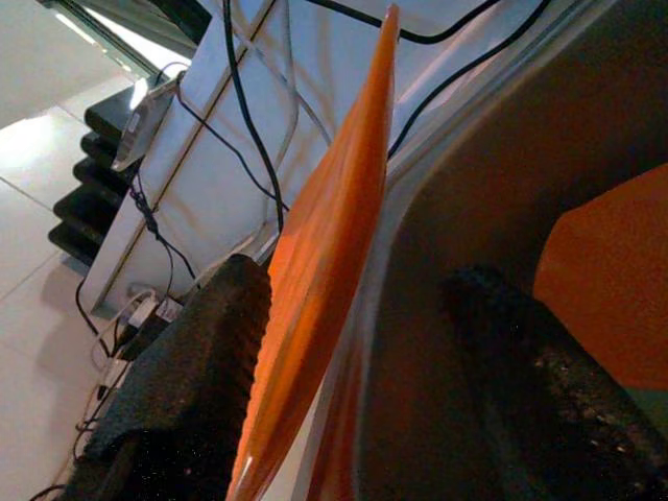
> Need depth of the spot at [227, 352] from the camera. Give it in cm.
Roughly 7 centimetres from the viewpoint.
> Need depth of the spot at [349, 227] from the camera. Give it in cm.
Roughly 8 centimetres from the viewpoint.
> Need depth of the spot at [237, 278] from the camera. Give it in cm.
Roughly 9 centimetres from the viewpoint.
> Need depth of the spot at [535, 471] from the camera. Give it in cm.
Roughly 6 centimetres from the viewpoint.
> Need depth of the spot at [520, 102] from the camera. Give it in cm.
Roughly 33 centimetres from the viewpoint.
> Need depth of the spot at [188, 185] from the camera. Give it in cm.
Roughly 57 centimetres from the viewpoint.
